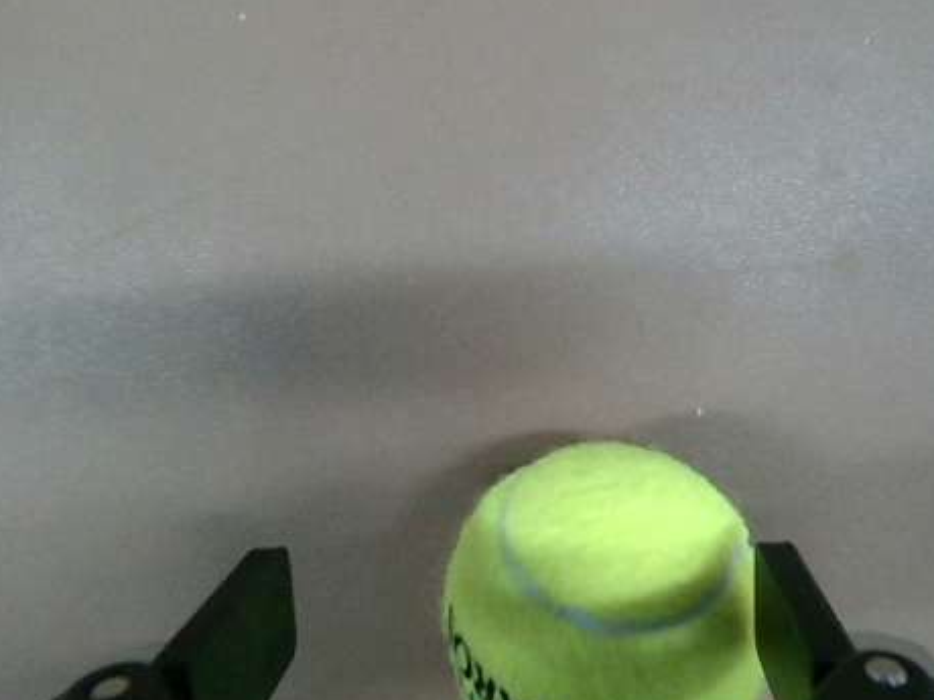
Q1. Find the left/right offset of the tennis ball located at (599, 577) relative to the tips of the gripper. Give it in cm.
A1. Right 1.5 centimeters

